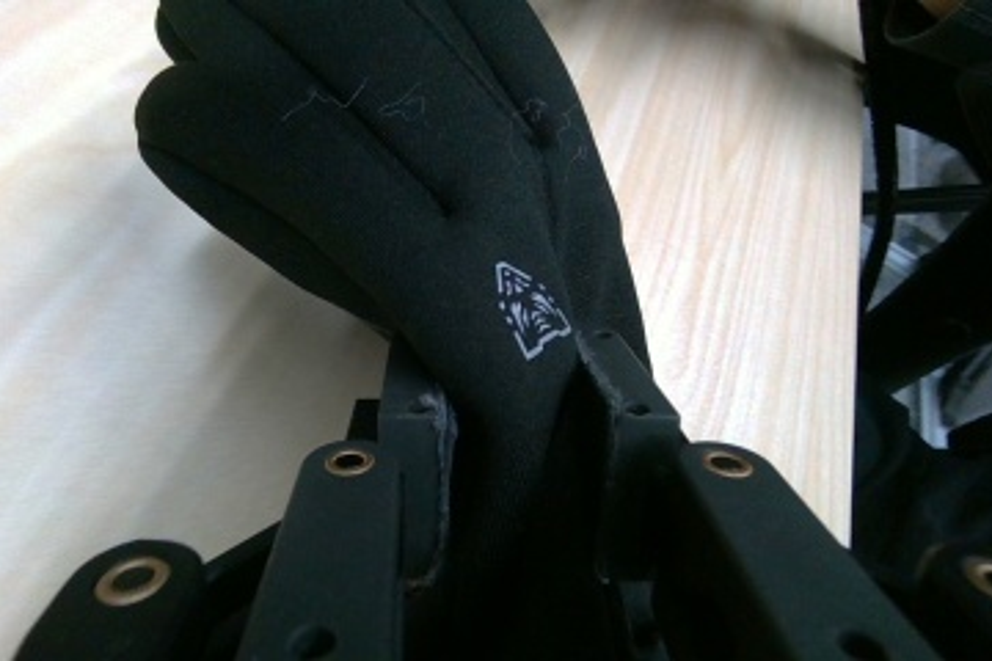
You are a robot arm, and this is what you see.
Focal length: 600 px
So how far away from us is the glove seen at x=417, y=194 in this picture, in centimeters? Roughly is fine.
~9 centimeters
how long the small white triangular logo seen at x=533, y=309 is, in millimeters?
~14 millimeters
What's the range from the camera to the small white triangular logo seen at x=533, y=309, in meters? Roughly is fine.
~0.09 meters
